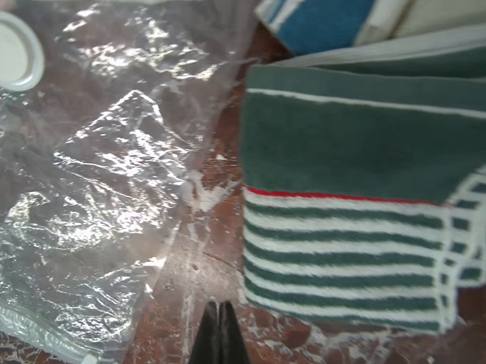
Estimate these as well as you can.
Verify: TCP axis passes within 5 cm of the folded green-and-white striped towel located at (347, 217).
Options: No | Yes
Answer: No
Looking down the gripper's axis, how far ahead of the tips is the folded green-and-white striped towel?
Options: 22.9 cm | 14.4 cm | 9.0 cm | 5.7 cm
Answer: 9.0 cm
